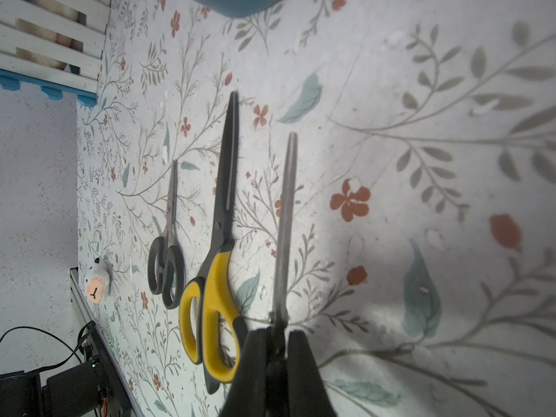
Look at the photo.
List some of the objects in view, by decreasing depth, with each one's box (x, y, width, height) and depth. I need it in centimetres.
1. white animal figurine: [86, 258, 25, 46]; 32.8 cm
2. small black handled scissors: [147, 161, 38, 148]; 20.5 cm
3. yellow handled scissors: [179, 91, 69, 303]; 15.2 cm

